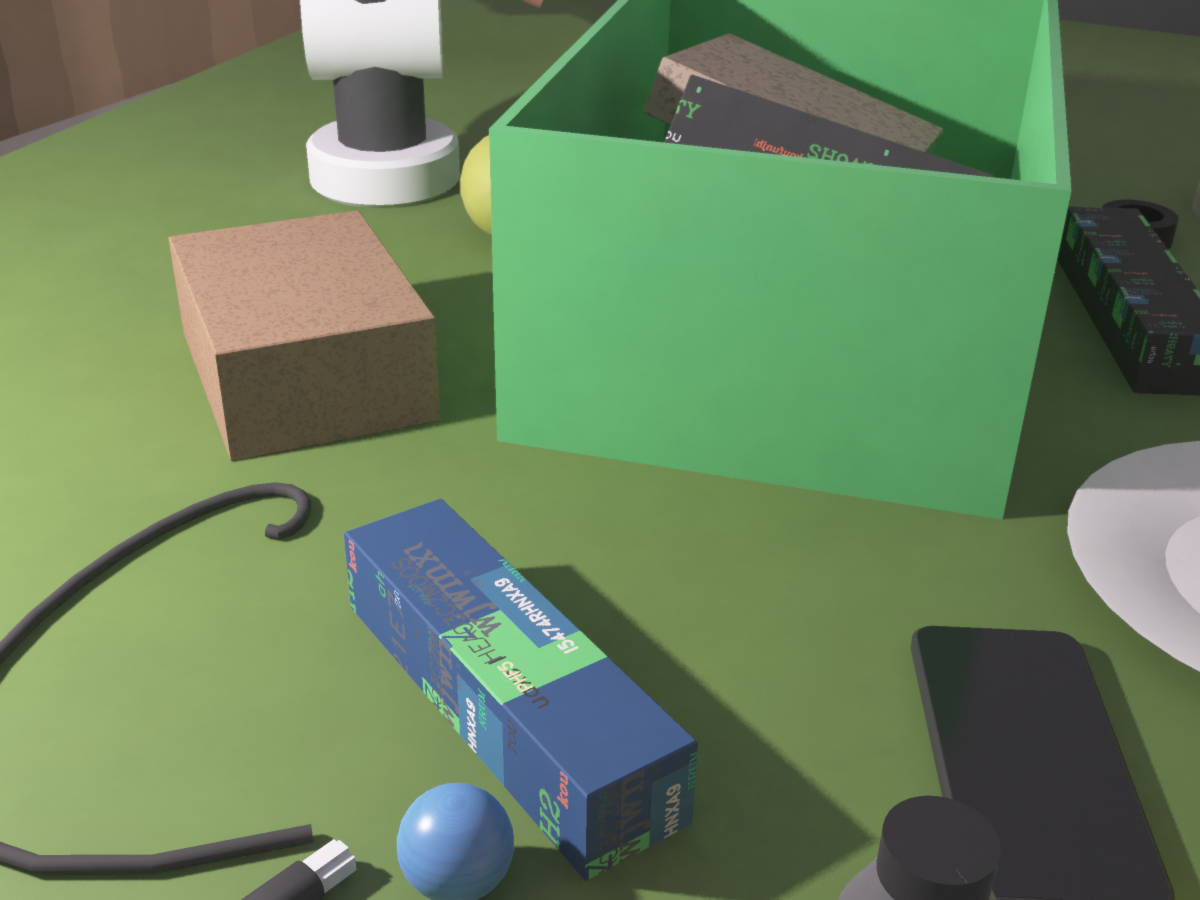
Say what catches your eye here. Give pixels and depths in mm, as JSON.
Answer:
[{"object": "phone", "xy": [1036, 763], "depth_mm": 525}]

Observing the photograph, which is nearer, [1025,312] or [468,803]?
[468,803]

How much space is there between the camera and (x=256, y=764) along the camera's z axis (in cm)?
52.9

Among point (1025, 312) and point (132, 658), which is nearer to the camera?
point (132, 658)

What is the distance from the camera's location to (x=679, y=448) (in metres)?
0.70

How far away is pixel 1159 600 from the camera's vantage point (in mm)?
608

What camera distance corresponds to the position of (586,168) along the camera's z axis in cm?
63.8

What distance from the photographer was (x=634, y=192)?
638 millimetres

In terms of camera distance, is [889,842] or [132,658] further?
[132,658]

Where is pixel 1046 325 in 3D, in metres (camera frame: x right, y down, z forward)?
(0.277, -0.077, 0.857)

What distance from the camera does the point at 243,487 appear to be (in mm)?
678

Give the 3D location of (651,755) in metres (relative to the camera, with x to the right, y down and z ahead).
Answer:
(0.018, 0.106, 0.478)

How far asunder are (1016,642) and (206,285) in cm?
44.9

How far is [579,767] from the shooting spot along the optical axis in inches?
18.60

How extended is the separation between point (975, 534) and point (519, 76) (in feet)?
2.49

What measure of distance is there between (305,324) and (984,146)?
1.674ft

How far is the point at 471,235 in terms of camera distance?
0.96m

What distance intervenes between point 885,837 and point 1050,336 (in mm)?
554
